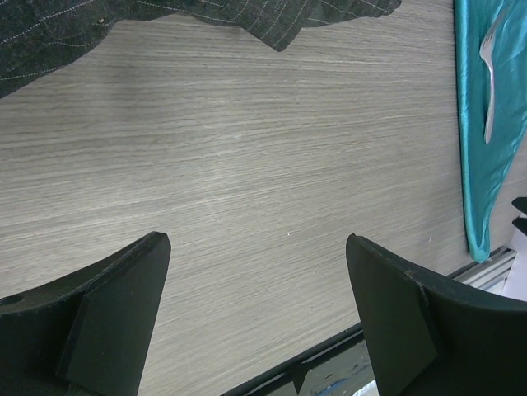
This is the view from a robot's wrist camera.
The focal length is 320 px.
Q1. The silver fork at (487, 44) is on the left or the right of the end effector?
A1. I'm going with right.

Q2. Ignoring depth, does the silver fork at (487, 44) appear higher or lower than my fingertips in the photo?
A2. In the photo, the silver fork at (487, 44) appears higher than the fingertips.

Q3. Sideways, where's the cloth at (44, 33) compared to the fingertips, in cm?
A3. Something like 8.1cm left.

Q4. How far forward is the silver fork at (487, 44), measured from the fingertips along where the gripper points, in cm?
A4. Roughly 30.5cm.

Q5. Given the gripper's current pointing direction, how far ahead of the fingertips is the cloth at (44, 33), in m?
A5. Approximately 0.048m.

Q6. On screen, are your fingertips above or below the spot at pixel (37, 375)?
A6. In the photo, the fingertips are above the spot at pixel (37, 375).

